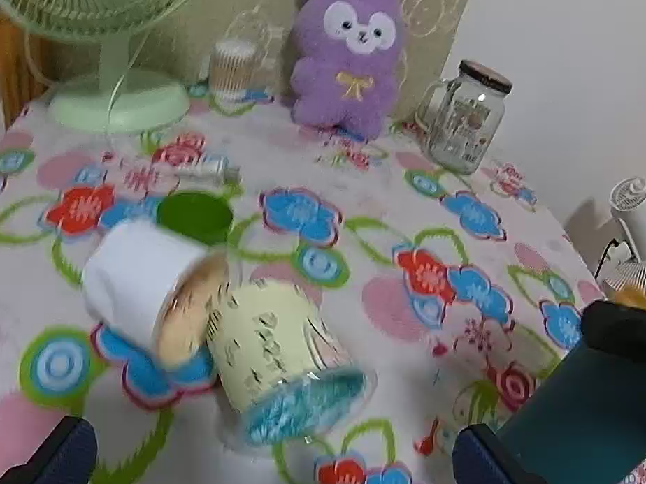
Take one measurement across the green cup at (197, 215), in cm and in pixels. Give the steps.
Physical size ≈ 5.3 cm
Opposite edges: (158, 204), (231, 225)
Apparent size = sqrt((231 - 158)^2 + (225 - 204)^2) = 76 px
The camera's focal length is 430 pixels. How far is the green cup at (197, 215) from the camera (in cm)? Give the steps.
Depth = focal length * physical size / apparent size = 430 * 5.3 / 76 = 30.0 cm
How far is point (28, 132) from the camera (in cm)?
39.7
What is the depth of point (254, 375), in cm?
18.8
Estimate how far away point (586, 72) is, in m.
0.521
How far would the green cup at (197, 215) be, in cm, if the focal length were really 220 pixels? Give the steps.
Depth = focal length * physical size / apparent size = 220 * 5.3 / 76 = 15.3 cm
